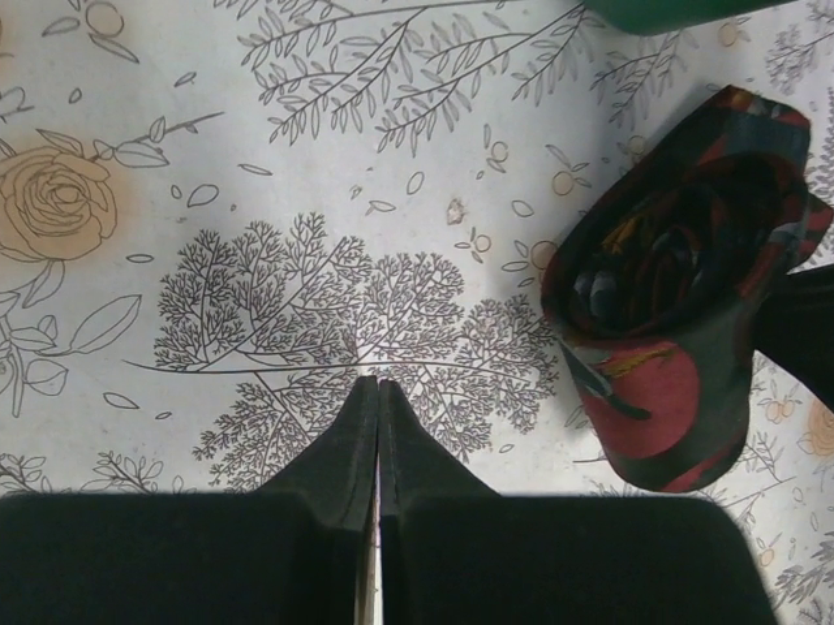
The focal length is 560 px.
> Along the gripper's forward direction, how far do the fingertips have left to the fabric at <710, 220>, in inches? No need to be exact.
2 in
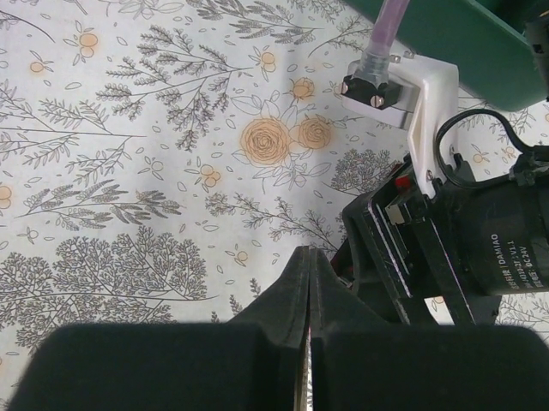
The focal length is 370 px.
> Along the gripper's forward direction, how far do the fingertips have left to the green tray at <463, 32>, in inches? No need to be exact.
8 in
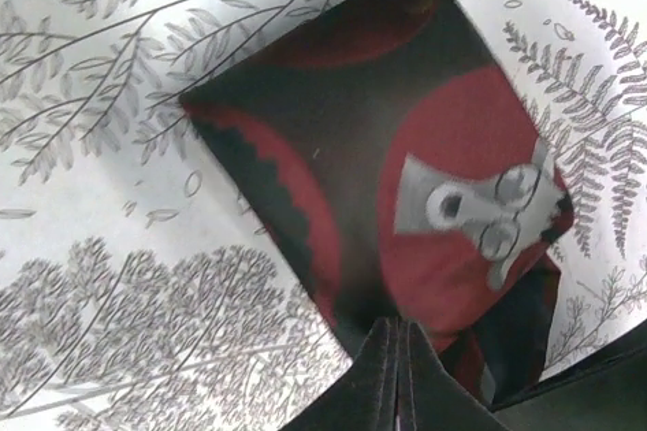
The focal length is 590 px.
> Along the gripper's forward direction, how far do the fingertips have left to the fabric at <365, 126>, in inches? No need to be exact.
1 in
